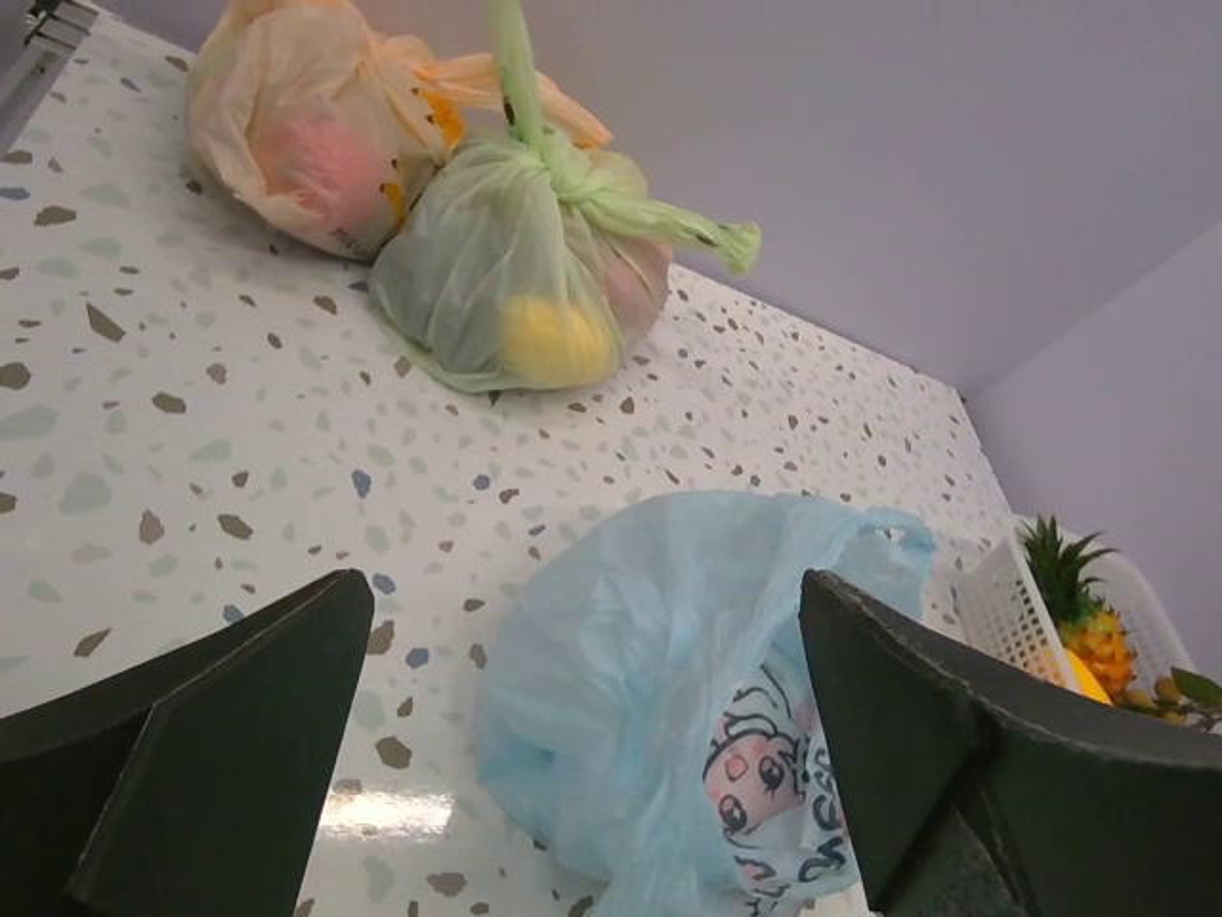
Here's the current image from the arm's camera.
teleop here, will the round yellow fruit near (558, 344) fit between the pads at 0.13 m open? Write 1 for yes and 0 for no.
1

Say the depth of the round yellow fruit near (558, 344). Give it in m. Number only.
0.551

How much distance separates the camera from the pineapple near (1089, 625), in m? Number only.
0.708

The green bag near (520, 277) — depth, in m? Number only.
0.541

